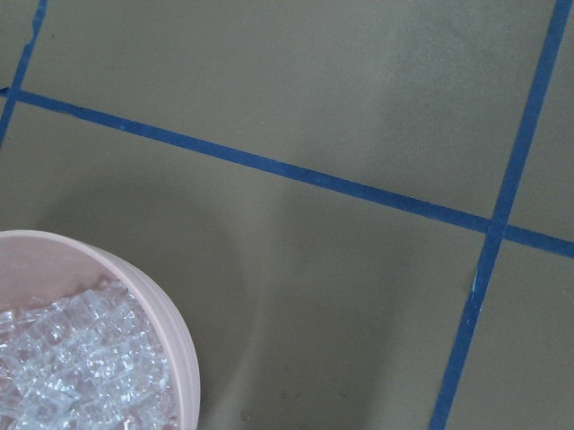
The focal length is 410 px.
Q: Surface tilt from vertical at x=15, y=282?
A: 20°
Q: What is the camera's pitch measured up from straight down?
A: 12°
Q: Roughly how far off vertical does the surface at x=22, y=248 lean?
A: 18°
